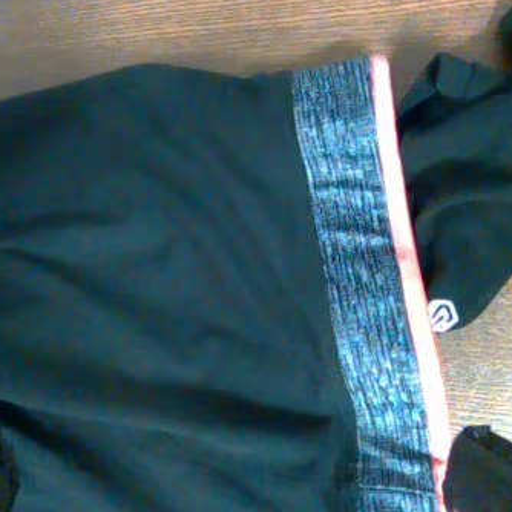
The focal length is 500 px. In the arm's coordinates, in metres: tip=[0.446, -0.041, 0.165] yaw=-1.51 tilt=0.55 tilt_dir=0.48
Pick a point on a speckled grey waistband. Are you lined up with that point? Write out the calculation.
Speckled grey waistband: at (333, 88)
Going straight down, the gripper lands at: (307, 363)
Offset right in the image ~ 0.016 m
Offset up in the image ~ 0.130 m
Image right, in the arm's axes = (cos(yaw), sin(yaw)) = (cos(-1.51), sin(-1.51)) = (0.061, -0.998)
Image up, in the arm's axes = (-sin(yaw), cos(yaw)) = (0.998, 0.061)
Move = offset right * image right + offset up * image up = 0.016 * (0.061, -0.998) + 0.130 * (0.998, 0.061) = (0.131, -0.008) m
Goal = tip + move = (0.446, -0.041) + (0.131, -0.008) = (0.577, -0.049) m
Distance to move = sqrt(0.131**2 + (-0.008)**2) = 0.131 m
Lined up (within 0.02 m)? 0.131 >= 0.02, so no
